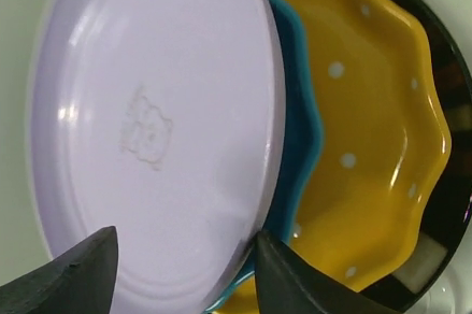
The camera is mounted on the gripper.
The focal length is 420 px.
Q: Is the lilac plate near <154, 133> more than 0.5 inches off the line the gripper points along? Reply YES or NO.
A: YES
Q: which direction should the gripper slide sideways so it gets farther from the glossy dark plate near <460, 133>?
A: left
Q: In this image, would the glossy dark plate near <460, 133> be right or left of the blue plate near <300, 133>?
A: right
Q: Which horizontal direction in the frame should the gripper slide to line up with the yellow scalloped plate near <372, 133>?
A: right
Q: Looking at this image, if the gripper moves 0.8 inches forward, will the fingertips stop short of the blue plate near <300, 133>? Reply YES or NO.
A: YES
